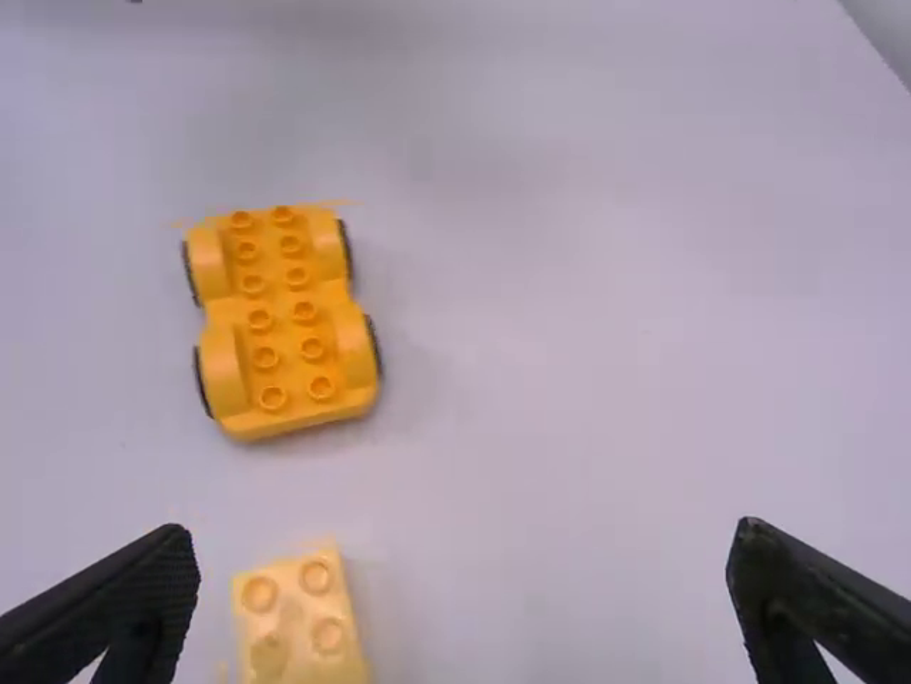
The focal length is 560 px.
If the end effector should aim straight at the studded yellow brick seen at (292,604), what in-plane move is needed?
Left: 4.8 centimeters, down: 6.3 centimeters
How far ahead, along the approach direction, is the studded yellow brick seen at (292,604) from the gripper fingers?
Around 4.1 centimeters
